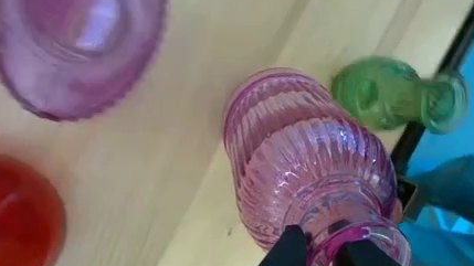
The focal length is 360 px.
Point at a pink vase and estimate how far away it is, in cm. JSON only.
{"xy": [315, 180], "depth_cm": 13.4}
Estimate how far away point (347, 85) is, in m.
0.37
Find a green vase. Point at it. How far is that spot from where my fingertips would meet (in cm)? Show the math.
Where the fingertips would meet: pixel (316, 240), depth ≈ 11.0 cm
Green vase: pixel (381, 91), depth ≈ 33.3 cm
Forward = object depth − fingertip depth = 33.3 − 11.0 = 22.3 cm
Right of the fingertips ≈ 8.2 cm
Down from the fingertips ≈ -10.1 cm
Distance = √(forward² + right² + down²) = √(22.3² + 8.2² + (-10.1)²) = 25.8 cm
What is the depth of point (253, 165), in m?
0.15
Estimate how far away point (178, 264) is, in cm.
36.7
